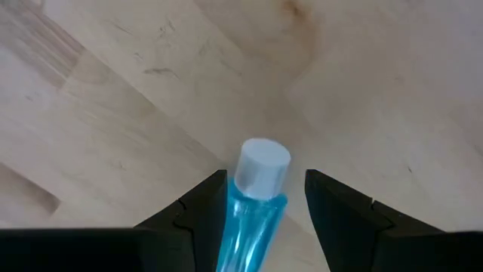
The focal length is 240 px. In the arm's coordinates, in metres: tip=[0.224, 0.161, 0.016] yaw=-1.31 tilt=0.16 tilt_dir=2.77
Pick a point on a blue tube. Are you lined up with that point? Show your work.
Blue tube: pixel (259, 188)
Where the gripper would land: (266, 161)
Error right in the image ≈ -0.003 m
Error up in the image ≈ -0.016 m
Image right, in the arm's axes = (cos(yaw), sin(yaw)) = (cos(-1.31), sin(-1.31)) = (0.258, -0.966)
Image up, in the arm's axes = (-sin(yaw), cos(yaw)) = (0.966, 0.258)
Move = error right · image right + error up · image up = -0.003 · (0.258, -0.966) + (-0.016) · (0.966, 0.258) = (-0.016, -0.001) m
New position = tip + move = (0.224, 0.161) + (-0.016, -0.001) = (0.208, 0.160) m
Length of the move = √((-0.016)² + (-0.001)²) = 0.016 m
Lined up (within 0.02 m)? 0.016 < 0.02, so yes
